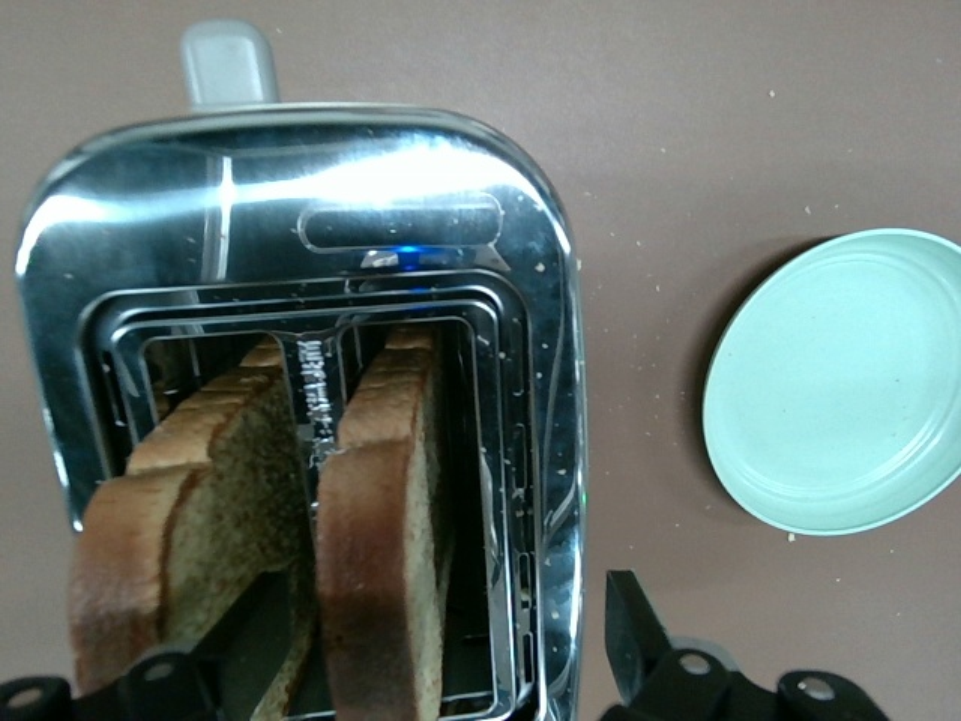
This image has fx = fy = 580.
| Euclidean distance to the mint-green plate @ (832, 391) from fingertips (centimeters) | 31.7 |
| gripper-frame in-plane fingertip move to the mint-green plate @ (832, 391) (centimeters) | right by 23.4 and up by 2.8 |
